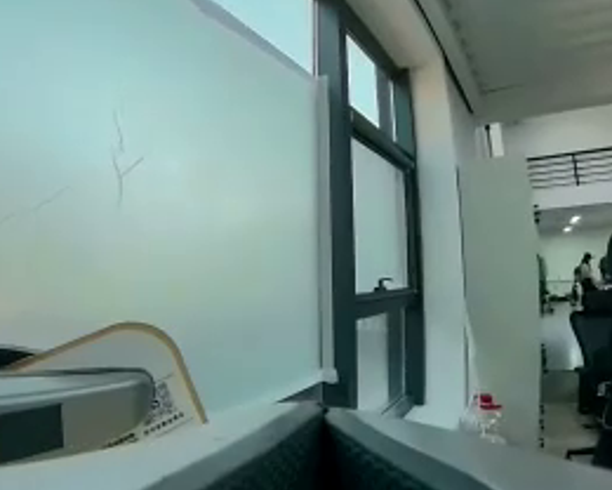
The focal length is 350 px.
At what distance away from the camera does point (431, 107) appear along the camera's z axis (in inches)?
82.04

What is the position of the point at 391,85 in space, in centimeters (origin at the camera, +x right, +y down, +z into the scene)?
(56.9, -106.8, 221.2)

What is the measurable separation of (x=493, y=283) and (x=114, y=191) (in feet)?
6.016

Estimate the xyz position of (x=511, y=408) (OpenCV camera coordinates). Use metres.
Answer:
(1.097, 0.893, 1.649)

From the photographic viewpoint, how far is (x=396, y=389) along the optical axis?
78.21 inches

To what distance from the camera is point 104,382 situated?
13.4 centimetres

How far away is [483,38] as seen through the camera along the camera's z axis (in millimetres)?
2178

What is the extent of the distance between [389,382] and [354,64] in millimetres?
1823

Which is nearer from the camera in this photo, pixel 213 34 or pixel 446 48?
pixel 213 34

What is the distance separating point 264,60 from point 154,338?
1209mm

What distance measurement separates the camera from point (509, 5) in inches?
71.17

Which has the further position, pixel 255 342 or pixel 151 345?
pixel 255 342

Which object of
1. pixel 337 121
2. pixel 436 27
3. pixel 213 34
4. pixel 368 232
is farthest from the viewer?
pixel 436 27

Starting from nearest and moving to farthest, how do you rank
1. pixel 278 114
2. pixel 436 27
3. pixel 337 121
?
1. pixel 278 114
2. pixel 337 121
3. pixel 436 27

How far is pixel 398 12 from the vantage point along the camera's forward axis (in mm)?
1674

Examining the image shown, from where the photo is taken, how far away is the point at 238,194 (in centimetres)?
102.6

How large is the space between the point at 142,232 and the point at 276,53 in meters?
0.844

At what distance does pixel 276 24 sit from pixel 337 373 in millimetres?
1372

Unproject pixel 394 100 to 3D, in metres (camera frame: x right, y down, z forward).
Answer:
(0.581, -0.964, 2.210)

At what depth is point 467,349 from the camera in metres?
1.842

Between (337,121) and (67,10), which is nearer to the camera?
(67,10)

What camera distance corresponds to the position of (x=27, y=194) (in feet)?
1.865

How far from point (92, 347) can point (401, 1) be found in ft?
6.658
